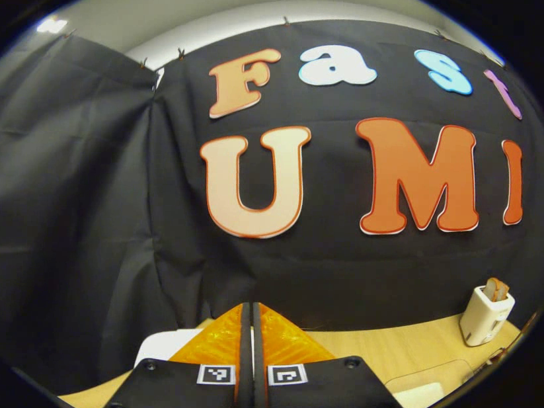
1. what is distance of the spot at column 97, row 232 to the camera
Reply in plain English.
Seen from the camera, the spot at column 97, row 232 lies at a depth of 521 mm.
2. Could you estimate how far the wooden table near column 394, row 349 is from the camera? Reply in plain English.
The camera sees the wooden table near column 394, row 349 at a depth of 406 mm.
3. The spot at column 381, row 178 — depth? Reply in plain English.
The spot at column 381, row 178 sits 456 mm from the camera.
4. depth from camera for the spot at column 324, row 122
Reply in plain English.
Seen from the camera, the spot at column 324, row 122 lies at a depth of 506 mm.
5. Of the two, the spot at column 370, row 266 and the spot at column 123, row 149, which one is farther back? Reply in plain English.
Of the spot at column 370, row 266 and the spot at column 123, row 149, the one farther from the camera is the spot at column 123, row 149.
